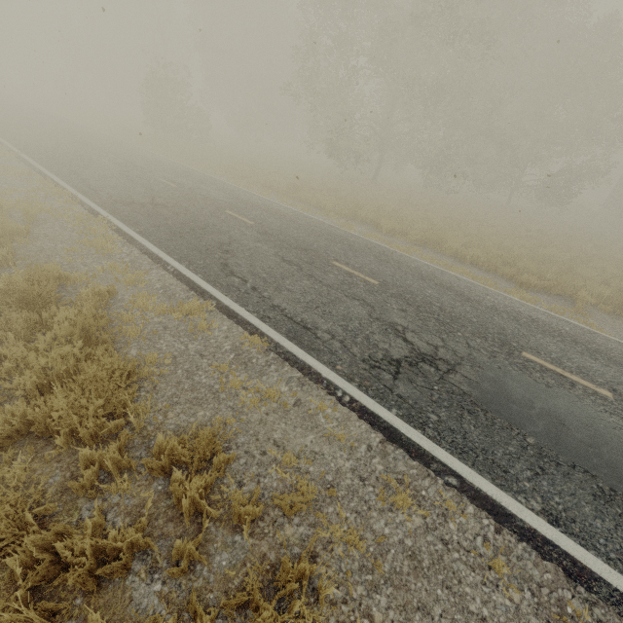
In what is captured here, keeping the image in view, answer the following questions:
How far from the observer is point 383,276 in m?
8.56

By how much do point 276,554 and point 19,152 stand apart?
1905cm

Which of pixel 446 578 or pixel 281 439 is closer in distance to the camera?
pixel 446 578

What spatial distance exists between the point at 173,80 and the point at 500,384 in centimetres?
3213

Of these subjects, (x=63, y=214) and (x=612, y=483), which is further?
(x=63, y=214)

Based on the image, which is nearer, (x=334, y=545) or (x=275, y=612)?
(x=275, y=612)

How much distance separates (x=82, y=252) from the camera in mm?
7270

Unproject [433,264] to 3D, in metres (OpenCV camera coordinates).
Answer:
(4.41, -1.70, 11.24)

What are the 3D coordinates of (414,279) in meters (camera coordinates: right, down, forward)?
(2.91, -0.90, 8.83)

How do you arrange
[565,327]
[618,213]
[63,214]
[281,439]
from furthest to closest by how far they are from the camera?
[618,213] > [63,214] > [565,327] > [281,439]

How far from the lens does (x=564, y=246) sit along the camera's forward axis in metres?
16.5

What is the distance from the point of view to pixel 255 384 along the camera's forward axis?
471 cm

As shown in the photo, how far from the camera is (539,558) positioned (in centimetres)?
327

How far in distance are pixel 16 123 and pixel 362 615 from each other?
96.7 ft

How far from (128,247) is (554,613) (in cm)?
955

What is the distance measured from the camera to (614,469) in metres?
4.21

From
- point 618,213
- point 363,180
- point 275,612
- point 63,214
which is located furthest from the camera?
point 618,213

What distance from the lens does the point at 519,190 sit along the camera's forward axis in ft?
84.5

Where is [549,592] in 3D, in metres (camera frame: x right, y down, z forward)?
(2.32, 2.74, 3.04)

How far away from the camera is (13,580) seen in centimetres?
252
